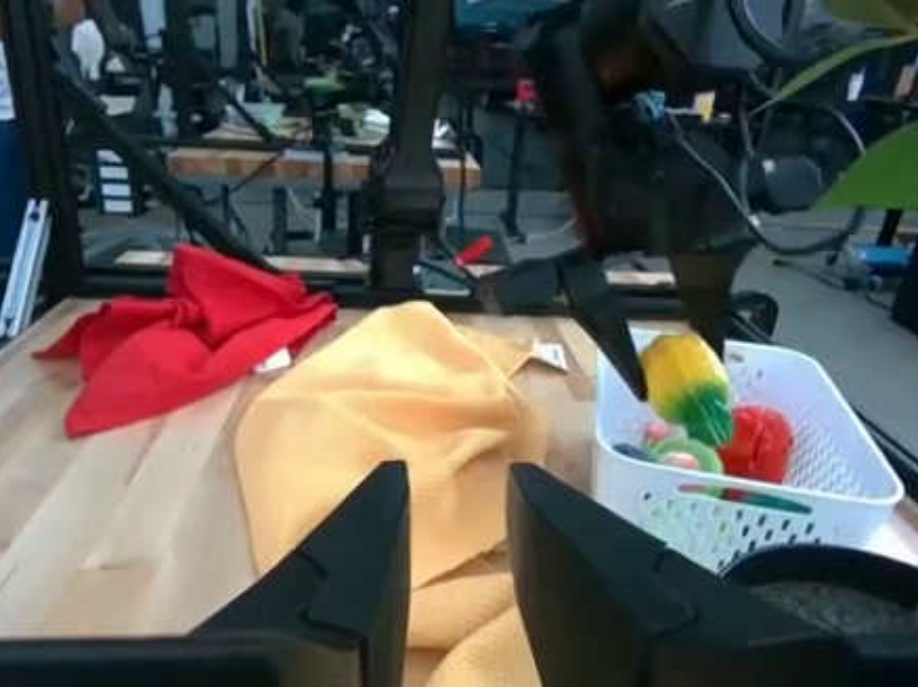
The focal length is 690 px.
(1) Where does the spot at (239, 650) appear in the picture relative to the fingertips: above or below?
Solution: below
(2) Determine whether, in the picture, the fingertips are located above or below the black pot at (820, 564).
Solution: above
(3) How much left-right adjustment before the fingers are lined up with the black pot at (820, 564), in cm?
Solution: right: 15.0
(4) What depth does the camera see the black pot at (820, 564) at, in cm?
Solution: 26.5
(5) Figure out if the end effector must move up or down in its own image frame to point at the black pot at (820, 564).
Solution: down
